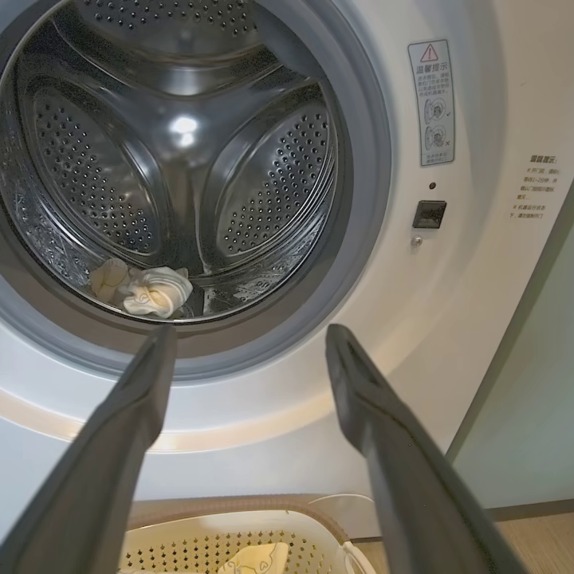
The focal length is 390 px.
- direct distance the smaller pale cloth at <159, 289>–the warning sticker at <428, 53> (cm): 30.8
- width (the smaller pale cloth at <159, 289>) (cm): 6.9
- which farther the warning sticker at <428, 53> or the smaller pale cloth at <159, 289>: smaller pale cloth
